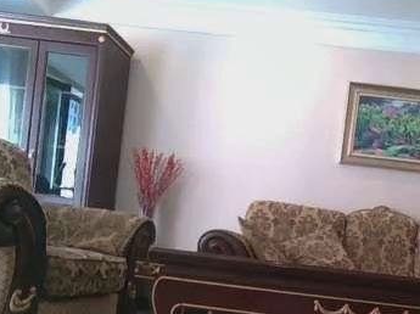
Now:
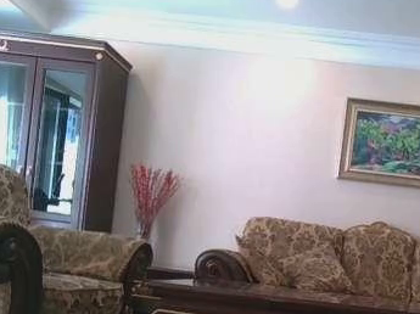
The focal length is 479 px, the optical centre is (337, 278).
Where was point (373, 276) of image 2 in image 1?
[375, 259]
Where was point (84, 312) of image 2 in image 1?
[88, 282]
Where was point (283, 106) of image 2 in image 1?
[285, 91]
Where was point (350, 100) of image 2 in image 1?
[352, 84]
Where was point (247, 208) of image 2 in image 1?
[249, 194]
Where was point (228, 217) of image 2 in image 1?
[229, 204]
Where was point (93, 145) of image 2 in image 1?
[95, 128]
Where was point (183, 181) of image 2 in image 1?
[185, 167]
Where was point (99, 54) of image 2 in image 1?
[101, 37]
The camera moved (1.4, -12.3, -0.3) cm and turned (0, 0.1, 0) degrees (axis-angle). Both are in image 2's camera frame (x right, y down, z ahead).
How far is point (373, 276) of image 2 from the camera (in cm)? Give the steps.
In image 1: (375, 259)
Lens distortion: small
With the camera's turn undone = (375, 259) rotated by (0, -0.1, 0) degrees = (374, 259)
Parallax in y = 259 - 276 = -17 px
Pixels from centre = 259 - 278 = -19 px
Depth = (focal length × move down - pixels from centre × move ahead) / parallax = (479 × (-12.3) - (-19) × (-0.3)) / (-17) = (-5891.7 - 5.7) / (-17) = -5897.4 / (-17) = 346.9 cm
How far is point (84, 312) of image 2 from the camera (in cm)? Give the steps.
In image 1: (88, 282)
Lens distortion: small
With the camera's turn undone = (88, 282) rotated by (0, -0.1, 0) degrees = (87, 282)
Parallax in y = 282 - 312 = -30 px
Pixels from centre = 282 - 278 = 4 px
Depth = (focal length × move down - pixels from centre × move ahead) / parallax = (479 × (-12.3) - 4 × (-0.3)) / (-30) = (-5891.7 - (-1.2)) / (-30) = -5890.5 / (-30) = 196.3 cm
